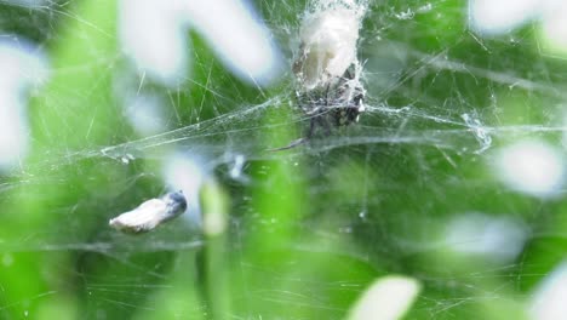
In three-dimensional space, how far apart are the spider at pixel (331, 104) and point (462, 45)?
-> 17 mm
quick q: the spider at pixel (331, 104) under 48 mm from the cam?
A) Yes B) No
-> B
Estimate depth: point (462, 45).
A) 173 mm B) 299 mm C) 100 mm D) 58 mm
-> C
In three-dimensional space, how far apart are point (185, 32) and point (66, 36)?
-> 14 mm
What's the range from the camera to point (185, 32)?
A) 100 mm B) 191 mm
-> A
